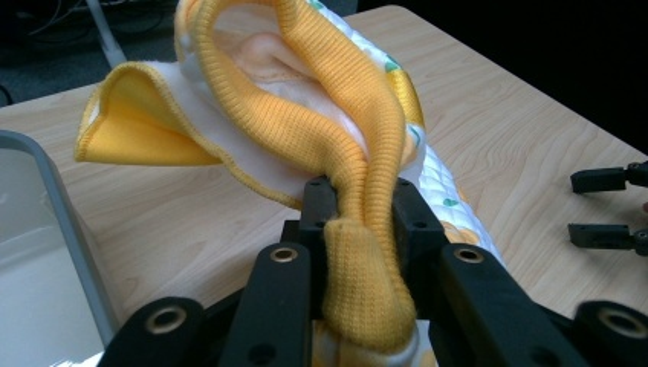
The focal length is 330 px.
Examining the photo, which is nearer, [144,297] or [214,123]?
[214,123]

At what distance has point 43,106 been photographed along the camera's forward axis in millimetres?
322

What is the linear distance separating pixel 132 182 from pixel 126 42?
58.07 inches

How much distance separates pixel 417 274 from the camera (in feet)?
0.25

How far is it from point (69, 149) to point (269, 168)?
285 millimetres

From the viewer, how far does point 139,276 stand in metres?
0.23

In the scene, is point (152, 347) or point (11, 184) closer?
point (152, 347)

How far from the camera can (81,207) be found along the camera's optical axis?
262 mm

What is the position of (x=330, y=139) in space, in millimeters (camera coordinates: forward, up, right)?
(99, 13, 2)

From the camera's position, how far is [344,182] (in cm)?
9.6

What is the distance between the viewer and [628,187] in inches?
13.71

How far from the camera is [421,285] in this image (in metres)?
0.08

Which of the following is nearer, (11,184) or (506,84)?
(11,184)

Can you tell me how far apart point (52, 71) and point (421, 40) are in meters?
1.46

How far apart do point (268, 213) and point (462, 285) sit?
0.23m

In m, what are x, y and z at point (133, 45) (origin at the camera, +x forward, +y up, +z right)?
(1.421, 0.599, -0.822)

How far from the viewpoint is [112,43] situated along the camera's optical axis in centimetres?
134.1
